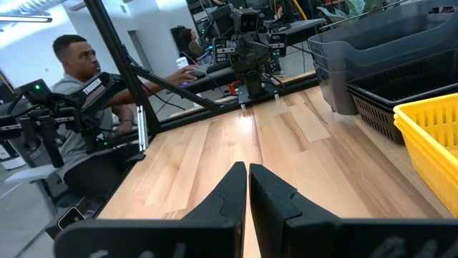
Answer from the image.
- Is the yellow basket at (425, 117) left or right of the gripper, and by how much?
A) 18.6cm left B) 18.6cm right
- B) 18.6cm right
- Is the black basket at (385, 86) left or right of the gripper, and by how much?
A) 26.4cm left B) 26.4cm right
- B) 26.4cm right
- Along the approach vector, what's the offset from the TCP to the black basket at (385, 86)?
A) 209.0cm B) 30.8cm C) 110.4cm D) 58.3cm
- B) 30.8cm
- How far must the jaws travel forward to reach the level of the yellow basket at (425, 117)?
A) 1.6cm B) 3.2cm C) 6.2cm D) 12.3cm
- D) 12.3cm
